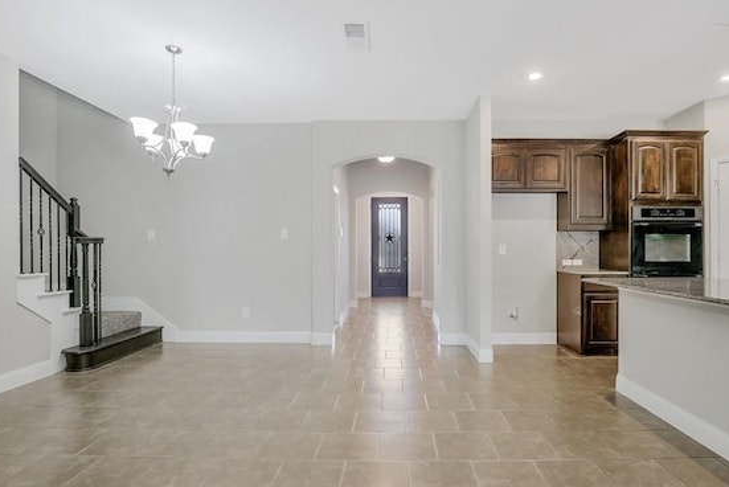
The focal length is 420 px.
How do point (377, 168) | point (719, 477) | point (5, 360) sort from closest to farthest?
point (719, 477) < point (5, 360) < point (377, 168)

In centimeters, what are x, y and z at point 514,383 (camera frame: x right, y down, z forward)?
(132, 123, 362)

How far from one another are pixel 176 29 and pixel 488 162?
3.02 meters

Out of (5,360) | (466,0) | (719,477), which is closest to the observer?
(719,477)

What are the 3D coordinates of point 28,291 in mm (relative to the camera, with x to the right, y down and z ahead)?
(-2943, 429, 3848)

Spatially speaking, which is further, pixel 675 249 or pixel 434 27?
pixel 675 249

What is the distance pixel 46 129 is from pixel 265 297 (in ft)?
11.2

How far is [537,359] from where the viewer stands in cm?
441

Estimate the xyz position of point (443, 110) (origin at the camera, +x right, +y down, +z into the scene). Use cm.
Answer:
(92, -153, 484)

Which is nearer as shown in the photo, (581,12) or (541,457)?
(541,457)

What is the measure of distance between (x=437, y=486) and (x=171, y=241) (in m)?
4.61

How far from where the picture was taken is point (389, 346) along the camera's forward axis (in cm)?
504

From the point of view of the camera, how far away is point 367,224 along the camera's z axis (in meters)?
10.4

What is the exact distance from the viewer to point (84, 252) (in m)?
4.50

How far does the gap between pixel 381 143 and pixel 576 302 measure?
295 cm

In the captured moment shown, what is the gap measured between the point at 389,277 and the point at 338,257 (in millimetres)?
3714

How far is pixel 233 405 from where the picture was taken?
10.5ft

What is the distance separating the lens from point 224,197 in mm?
5466

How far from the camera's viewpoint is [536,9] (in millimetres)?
2793

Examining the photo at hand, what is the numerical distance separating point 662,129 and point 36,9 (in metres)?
6.28

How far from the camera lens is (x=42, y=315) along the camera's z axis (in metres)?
3.98

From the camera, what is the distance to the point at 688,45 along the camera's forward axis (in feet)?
10.6

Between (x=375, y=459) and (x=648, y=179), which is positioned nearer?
(x=375, y=459)
